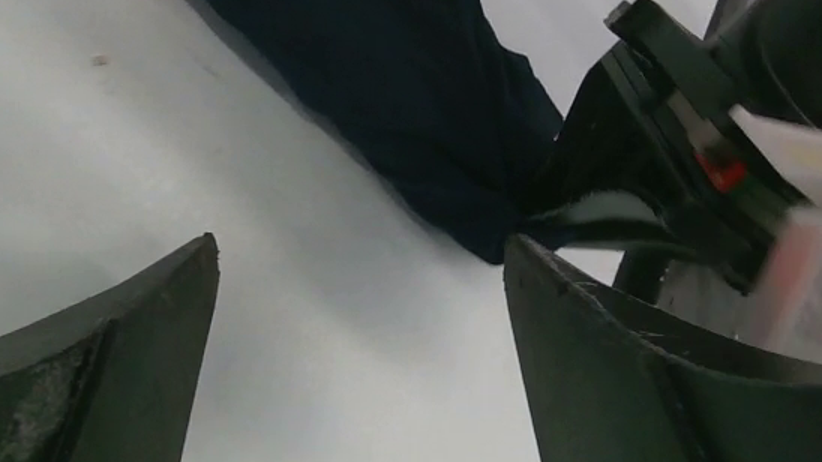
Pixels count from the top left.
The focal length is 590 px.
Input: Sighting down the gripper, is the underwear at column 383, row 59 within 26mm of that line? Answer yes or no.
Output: yes
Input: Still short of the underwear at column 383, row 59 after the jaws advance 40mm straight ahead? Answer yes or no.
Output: yes
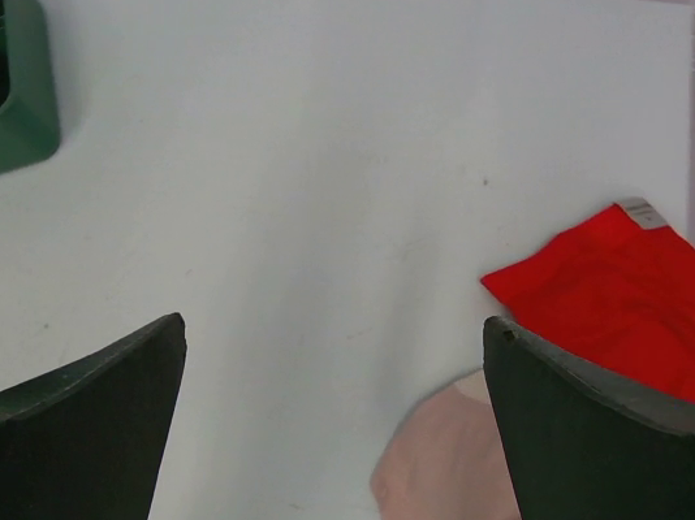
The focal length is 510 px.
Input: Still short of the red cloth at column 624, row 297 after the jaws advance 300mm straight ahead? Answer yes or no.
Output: no
